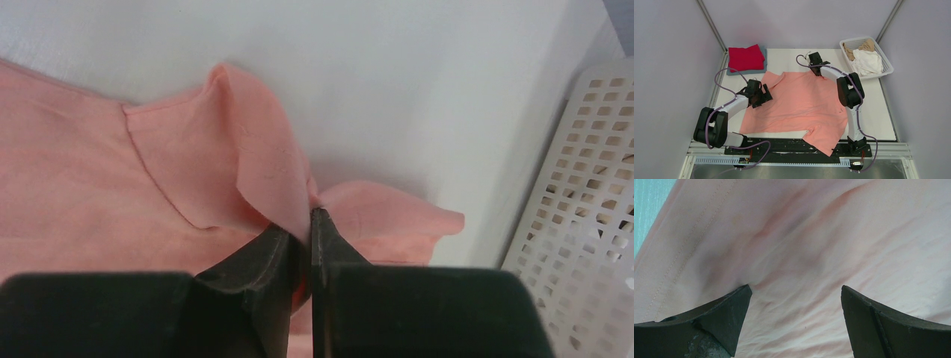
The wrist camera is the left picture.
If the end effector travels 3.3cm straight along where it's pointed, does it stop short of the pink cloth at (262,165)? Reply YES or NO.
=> NO
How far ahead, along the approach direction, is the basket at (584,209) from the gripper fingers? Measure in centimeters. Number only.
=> 5.1
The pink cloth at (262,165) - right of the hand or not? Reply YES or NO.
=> NO
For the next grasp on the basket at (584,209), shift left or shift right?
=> right
